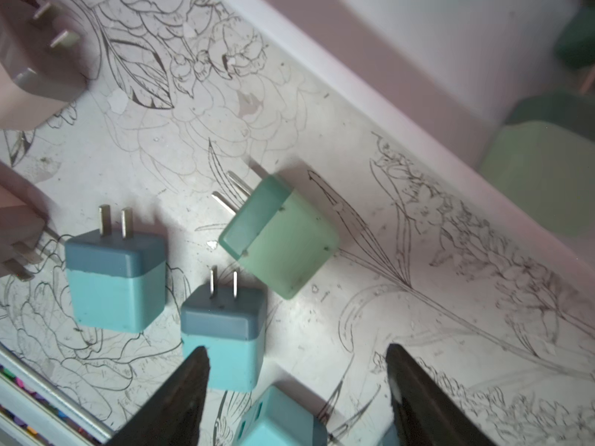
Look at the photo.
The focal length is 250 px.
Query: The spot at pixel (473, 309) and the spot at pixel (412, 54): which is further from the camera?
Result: The spot at pixel (473, 309)
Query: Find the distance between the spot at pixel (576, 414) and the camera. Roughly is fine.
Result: About 0.15m
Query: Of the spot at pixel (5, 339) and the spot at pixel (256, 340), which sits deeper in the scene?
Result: The spot at pixel (5, 339)
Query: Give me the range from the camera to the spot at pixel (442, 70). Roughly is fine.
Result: About 0.12m
